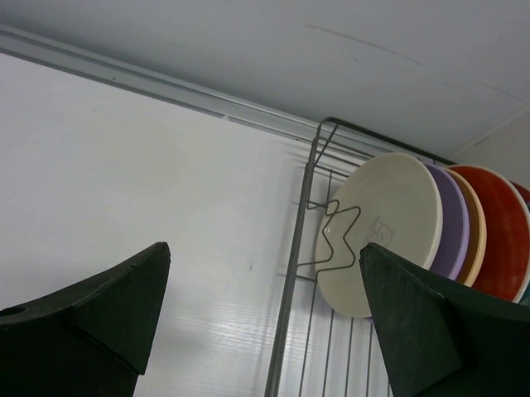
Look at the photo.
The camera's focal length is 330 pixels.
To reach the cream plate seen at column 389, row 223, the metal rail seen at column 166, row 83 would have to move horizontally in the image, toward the right.
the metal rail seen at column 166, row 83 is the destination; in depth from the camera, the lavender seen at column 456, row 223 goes farther
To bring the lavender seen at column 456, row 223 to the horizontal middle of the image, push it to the left.
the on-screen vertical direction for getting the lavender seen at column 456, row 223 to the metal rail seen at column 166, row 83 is up
